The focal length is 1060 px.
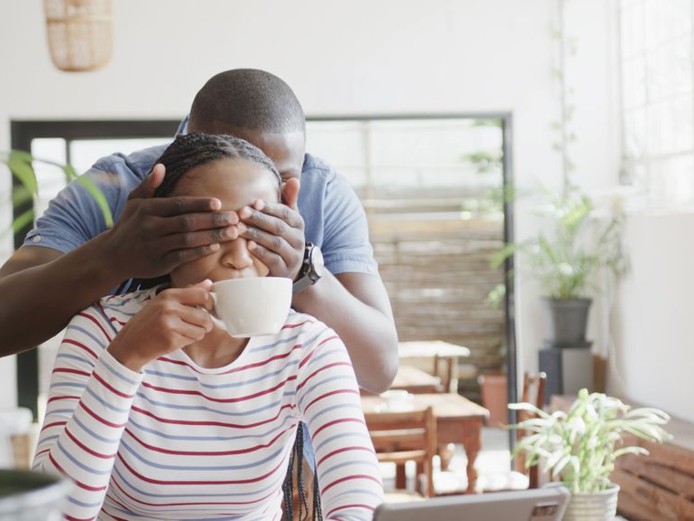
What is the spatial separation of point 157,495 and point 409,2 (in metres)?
5.16

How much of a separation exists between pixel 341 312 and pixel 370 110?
4646mm

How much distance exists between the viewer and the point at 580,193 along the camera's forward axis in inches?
232

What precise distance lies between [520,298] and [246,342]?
16.5 feet

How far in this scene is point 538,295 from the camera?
6.06 m

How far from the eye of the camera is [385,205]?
28.3 ft

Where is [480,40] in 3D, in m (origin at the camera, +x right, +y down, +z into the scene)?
(0.75, -1.24, 5.96)

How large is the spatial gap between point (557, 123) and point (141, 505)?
526 cm

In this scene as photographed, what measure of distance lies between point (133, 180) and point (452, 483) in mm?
2966

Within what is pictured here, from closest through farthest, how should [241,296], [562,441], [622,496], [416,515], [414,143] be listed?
[416,515] → [241,296] → [562,441] → [622,496] → [414,143]

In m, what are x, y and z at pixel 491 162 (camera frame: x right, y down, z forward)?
(1.08, -0.74, 7.92)

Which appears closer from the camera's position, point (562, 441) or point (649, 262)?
point (562, 441)

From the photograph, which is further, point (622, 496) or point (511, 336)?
point (511, 336)

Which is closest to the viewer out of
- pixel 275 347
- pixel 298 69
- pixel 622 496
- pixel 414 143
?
pixel 275 347

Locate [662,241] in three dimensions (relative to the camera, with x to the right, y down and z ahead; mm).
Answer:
(1547, -92, 5152)

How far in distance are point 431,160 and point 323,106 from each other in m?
2.92

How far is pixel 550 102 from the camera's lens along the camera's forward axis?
6.03 metres

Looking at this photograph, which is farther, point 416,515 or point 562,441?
point 562,441

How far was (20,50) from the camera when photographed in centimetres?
581

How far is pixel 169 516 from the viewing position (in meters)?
1.07

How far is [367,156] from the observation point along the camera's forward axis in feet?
27.8

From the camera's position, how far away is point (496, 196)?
592 centimetres

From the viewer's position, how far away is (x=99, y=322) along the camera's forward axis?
3.71ft
